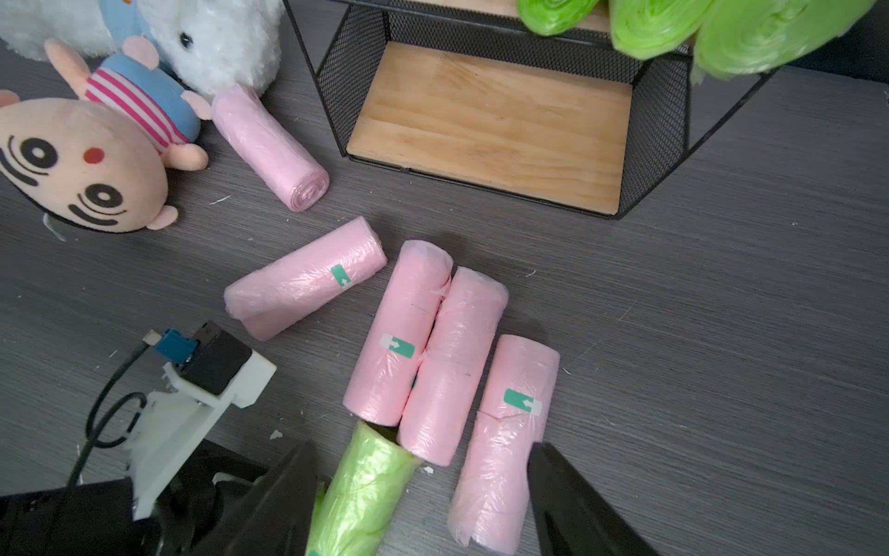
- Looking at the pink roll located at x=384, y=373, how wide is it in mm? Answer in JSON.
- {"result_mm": 47}
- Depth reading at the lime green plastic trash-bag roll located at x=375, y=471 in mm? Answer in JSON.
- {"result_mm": 220}
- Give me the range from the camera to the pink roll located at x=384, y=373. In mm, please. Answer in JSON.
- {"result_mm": 237}
